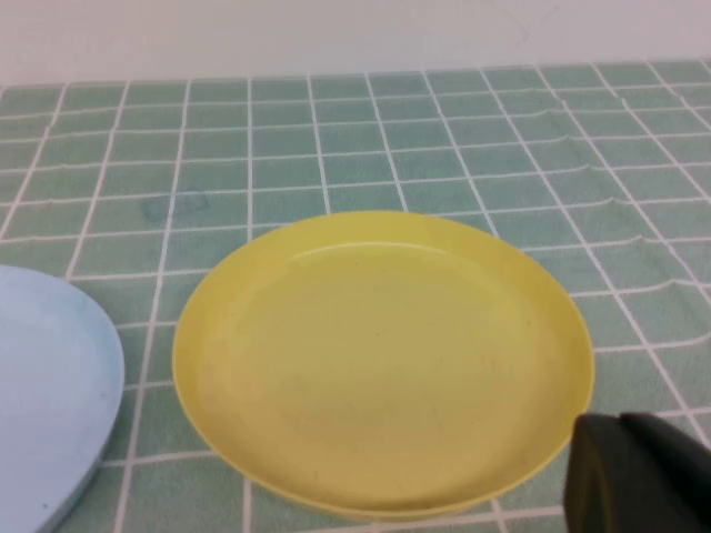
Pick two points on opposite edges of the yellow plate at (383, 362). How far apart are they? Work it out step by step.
True size: about 18.6 cm
Edge pixels: (172, 365), (593, 365)
Size in the image = 593 - 172 = 421 px
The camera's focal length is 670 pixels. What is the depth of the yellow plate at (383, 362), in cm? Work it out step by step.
Depth = focal length * true size / size in the image = 670 * 18.6 / 421 = 29.6 cm
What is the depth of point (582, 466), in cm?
10.6
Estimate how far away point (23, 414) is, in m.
0.297
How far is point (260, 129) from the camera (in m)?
0.469
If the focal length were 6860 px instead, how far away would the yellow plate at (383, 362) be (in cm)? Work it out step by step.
Depth = focal length * true size / size in the image = 6860 * 18.6 / 421 = 303.1 cm
